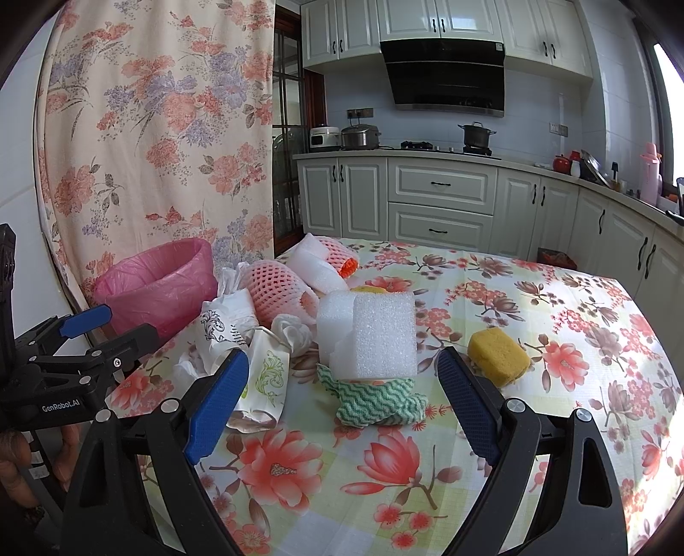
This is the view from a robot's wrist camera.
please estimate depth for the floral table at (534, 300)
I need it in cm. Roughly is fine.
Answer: 35
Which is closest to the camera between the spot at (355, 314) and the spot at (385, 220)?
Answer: spot at (355, 314)
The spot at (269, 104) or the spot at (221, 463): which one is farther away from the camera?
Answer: spot at (269, 104)
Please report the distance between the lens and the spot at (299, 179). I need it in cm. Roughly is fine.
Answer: 201
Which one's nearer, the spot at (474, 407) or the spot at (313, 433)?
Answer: spot at (474, 407)
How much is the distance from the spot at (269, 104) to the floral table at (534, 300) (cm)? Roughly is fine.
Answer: 85
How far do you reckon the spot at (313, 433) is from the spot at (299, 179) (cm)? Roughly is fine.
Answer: 207
